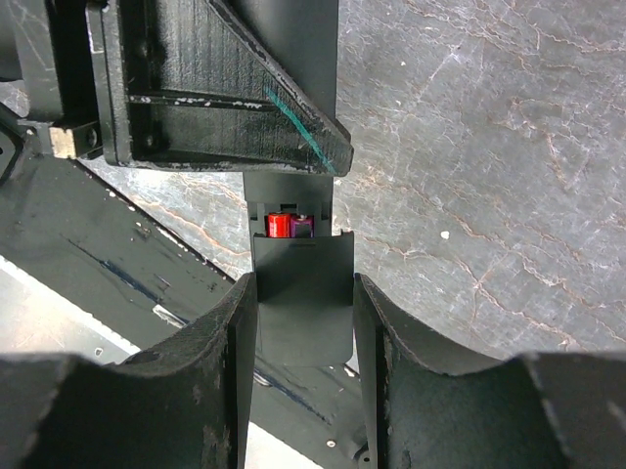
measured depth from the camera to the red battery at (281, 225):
17 cm
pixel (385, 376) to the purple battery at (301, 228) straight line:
10 cm
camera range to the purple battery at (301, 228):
17 cm
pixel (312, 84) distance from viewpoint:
14 cm
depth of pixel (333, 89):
14 cm
